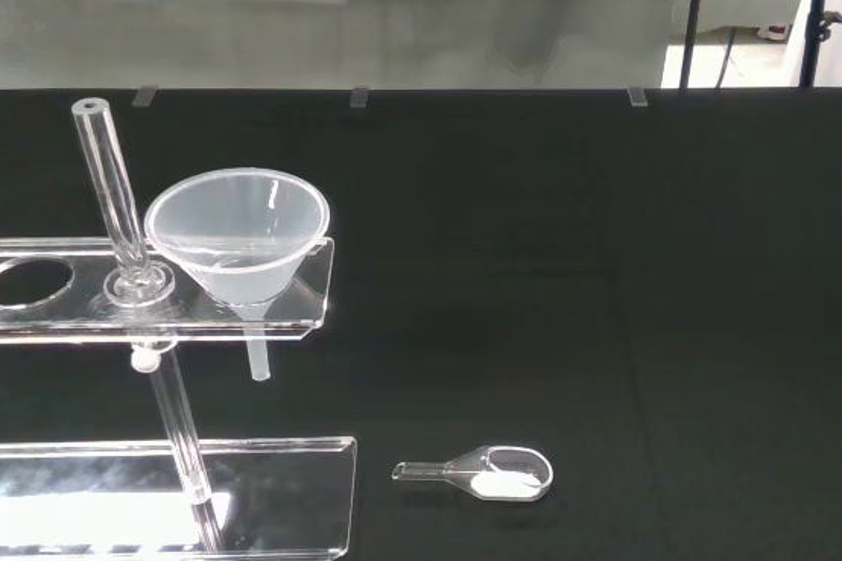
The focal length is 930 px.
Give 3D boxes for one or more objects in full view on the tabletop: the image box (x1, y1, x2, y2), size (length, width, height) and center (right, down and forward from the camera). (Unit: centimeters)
clear glass scoop: [392, 445, 553, 502]; [10.3, 2.9, 1.7]; [3.5, 13.0, 61.1] cm

